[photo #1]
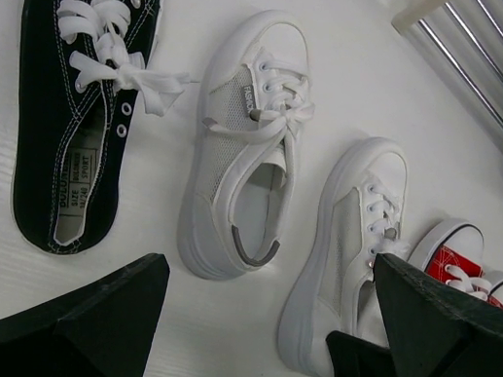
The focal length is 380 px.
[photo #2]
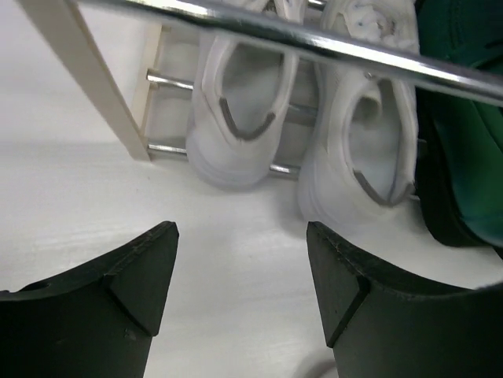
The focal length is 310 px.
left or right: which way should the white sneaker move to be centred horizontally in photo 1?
Left.

